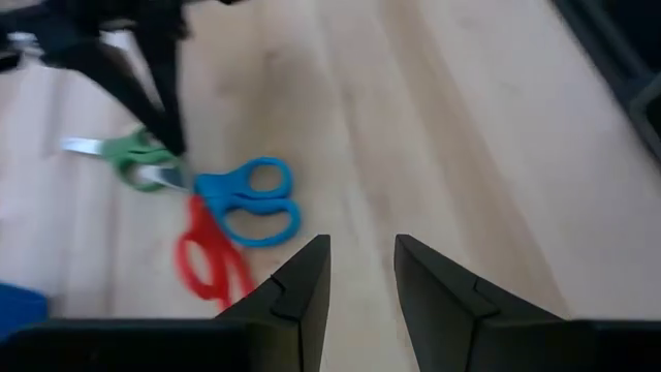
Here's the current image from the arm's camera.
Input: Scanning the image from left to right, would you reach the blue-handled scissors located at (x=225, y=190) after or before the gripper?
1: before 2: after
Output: 1
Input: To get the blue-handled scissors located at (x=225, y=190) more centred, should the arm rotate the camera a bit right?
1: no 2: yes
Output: 1
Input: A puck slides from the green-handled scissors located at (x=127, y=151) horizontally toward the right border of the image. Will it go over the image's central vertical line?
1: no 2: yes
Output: 2
